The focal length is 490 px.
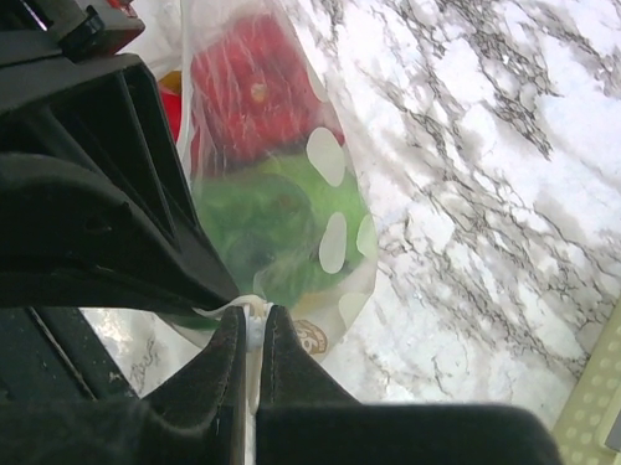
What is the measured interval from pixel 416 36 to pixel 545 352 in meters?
0.28

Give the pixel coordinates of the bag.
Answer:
(347, 244)

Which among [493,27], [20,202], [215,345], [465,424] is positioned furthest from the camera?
[493,27]

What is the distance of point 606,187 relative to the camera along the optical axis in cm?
42.2

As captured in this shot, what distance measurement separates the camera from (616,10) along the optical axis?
1.474 feet

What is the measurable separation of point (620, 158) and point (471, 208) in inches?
5.63

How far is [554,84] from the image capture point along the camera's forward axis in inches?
16.90

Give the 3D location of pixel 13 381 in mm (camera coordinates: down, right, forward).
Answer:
(107, -214, 332)

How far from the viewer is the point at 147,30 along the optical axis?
0.38 meters

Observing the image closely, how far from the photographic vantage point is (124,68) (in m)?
0.12

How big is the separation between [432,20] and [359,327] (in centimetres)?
26.4

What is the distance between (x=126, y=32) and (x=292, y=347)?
0.08 meters

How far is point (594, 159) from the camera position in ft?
1.39

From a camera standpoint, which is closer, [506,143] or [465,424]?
[465,424]

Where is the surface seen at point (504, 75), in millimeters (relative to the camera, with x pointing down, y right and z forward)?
(-132, 163, 424)

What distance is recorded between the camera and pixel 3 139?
75 mm

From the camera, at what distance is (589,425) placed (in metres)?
0.35

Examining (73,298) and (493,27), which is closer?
(73,298)
